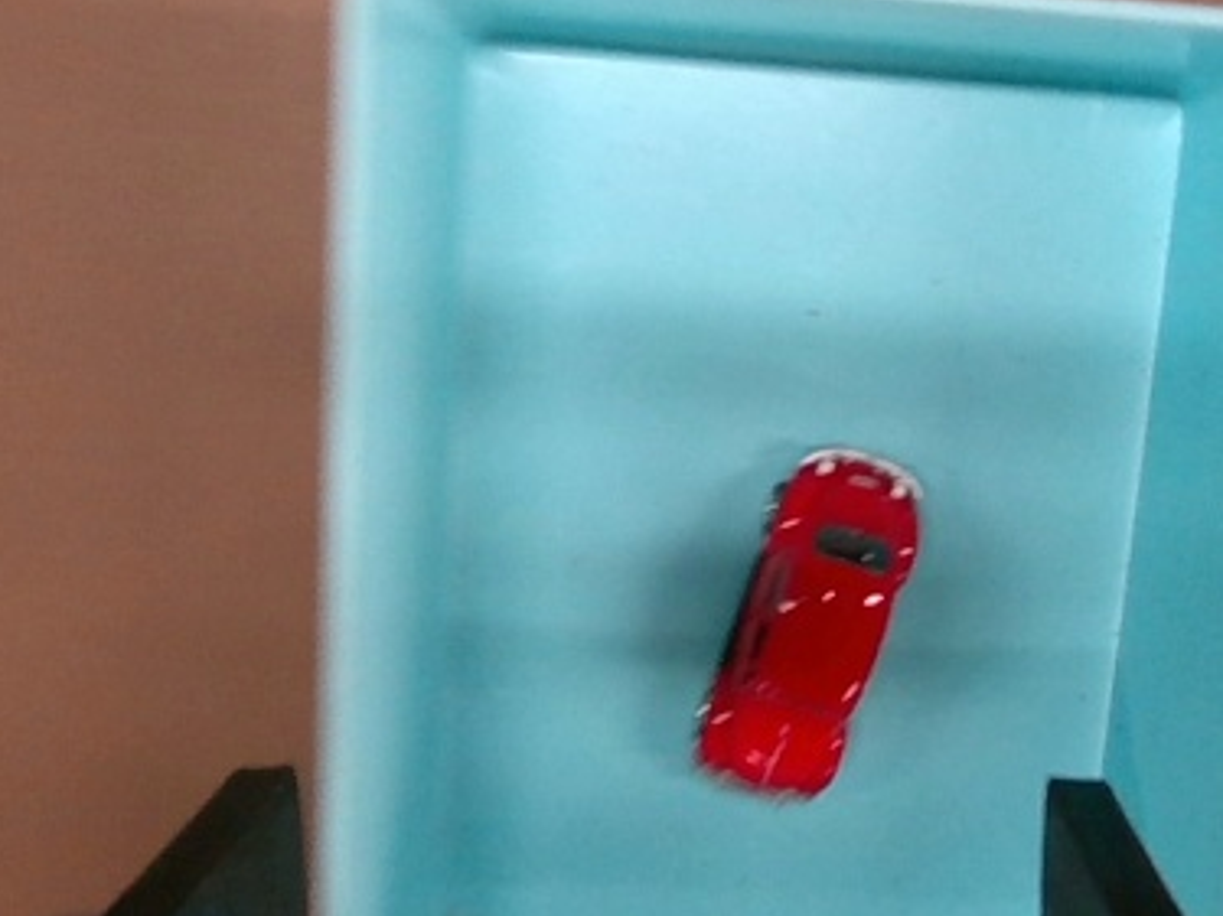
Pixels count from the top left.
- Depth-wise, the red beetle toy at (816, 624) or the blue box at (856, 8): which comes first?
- The blue box
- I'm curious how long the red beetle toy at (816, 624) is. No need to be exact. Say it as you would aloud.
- Four inches
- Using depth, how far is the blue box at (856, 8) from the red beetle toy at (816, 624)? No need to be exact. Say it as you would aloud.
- Seven inches
